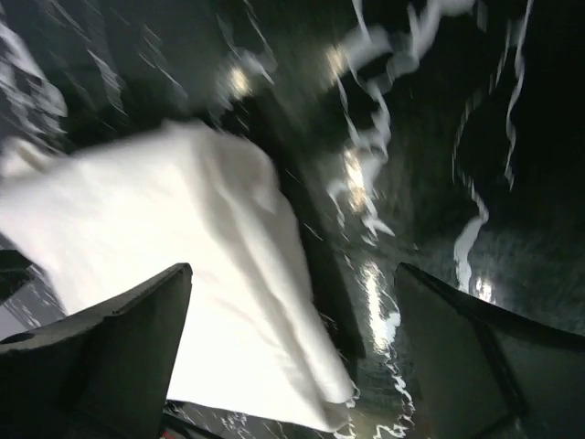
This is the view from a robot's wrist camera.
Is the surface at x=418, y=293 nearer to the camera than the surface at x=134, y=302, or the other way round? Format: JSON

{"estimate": "surface at x=134, y=302"}

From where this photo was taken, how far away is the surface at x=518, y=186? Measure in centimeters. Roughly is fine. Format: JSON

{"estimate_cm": 12}

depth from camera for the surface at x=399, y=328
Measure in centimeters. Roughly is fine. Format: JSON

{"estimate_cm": 19}

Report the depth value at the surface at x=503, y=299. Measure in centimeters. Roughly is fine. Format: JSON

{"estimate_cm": 15}

